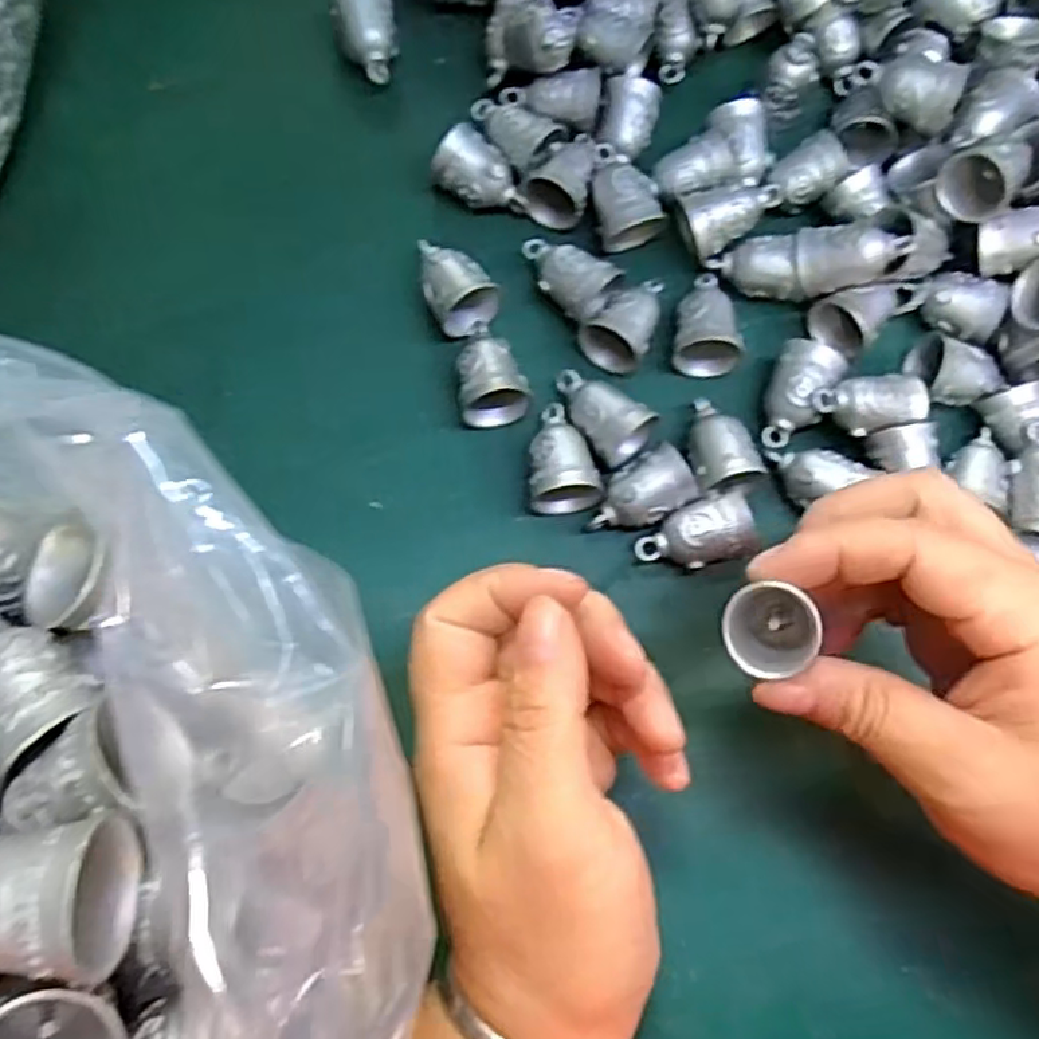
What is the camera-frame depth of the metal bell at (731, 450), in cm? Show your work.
Opposite edges: (704, 398), (704, 491)
Physical size across the view ≈ 3.2 cm
Apparent size = 491 - 398 = 93 px
Focal length ≈ 880 px
Distance from the camera = focal length · physical size / apparent size = 880 · 3.2 / 93 = 30.3 cm
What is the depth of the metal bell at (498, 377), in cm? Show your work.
Opposite edges: (485, 326), (485, 429)
Physical size across the view ≈ 3.6 cm
Apparent size = 429 - 326 = 103 px
Distance from the camera = focal length · physical size / apparent size = 880 · 3.6 / 103 = 30.8 cm
